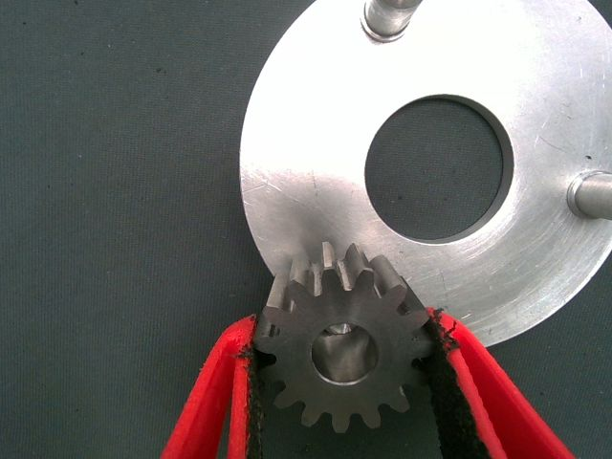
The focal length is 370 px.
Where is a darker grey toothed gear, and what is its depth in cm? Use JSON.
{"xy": [342, 320], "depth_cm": 8.2}
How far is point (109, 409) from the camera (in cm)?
15.1
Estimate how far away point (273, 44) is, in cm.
12.2
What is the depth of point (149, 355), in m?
0.146
